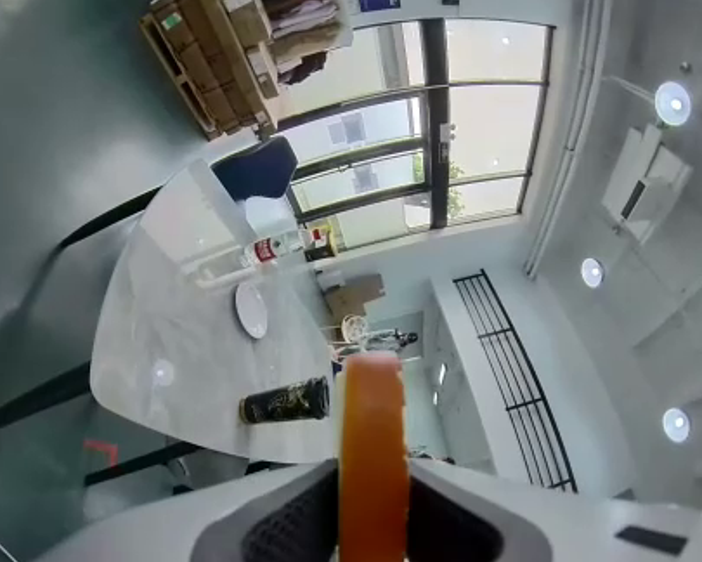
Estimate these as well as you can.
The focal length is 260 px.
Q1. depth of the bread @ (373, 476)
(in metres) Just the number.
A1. 0.07

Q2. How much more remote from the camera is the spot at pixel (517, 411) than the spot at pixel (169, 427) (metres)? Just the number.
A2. 3.10

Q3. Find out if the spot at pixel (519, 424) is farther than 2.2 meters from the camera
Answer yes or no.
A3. yes

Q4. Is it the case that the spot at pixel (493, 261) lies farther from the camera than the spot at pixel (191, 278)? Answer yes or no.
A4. yes

